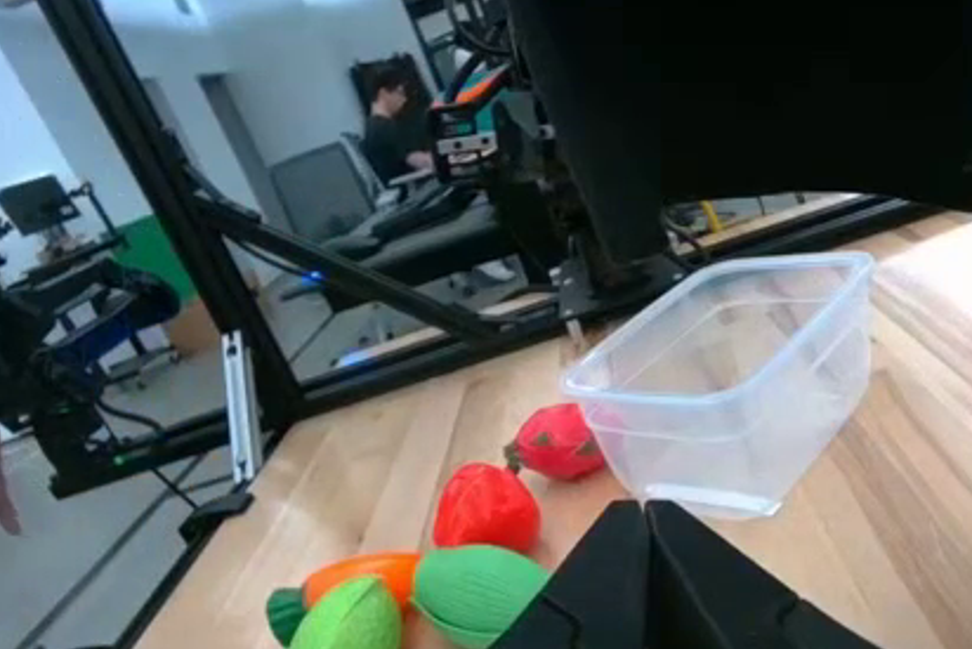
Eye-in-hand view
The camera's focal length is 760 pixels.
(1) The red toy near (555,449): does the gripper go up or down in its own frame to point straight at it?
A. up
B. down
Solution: B
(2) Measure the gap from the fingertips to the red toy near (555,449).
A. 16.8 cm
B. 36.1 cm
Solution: B
